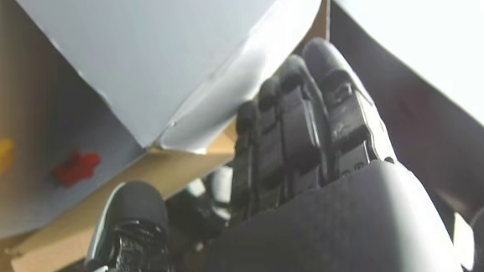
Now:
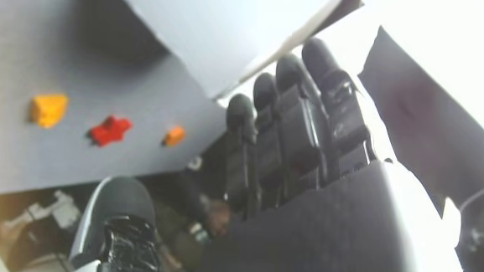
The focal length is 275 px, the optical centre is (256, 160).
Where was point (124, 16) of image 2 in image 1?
hidden
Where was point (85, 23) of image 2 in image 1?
[15, 60]
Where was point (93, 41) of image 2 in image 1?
[32, 78]
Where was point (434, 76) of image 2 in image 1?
[429, 79]
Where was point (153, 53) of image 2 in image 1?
hidden
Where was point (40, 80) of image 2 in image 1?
out of view
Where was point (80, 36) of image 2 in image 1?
[12, 75]
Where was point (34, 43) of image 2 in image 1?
out of view
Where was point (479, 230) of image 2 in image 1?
out of view
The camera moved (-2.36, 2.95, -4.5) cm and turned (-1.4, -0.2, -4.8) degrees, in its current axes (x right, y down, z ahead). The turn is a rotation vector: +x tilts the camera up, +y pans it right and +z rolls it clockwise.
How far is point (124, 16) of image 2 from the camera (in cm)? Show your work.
Same point in image 1: hidden, so can't triangulate
Depth ≈ 29.1 cm
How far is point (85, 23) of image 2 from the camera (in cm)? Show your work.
Same point in image 1: (15, 60)
Lens distortion: small
Without the rotation = (15, 60) rotated by (1.4, 0.2, 4.8) degrees = (24, 33)
Parallax in x = 24 − 85 = -61 px
Pixels from centre = 24 − 256 = -232 px
Depth = (focal length × move right − pixels from centre × move ahead) / parallax = (275 × (-2.36) − (-232) × (-4.5)) / (-61) = (-649 − 1044) / (-61) = -1693 / (-61) = 27.8 cm
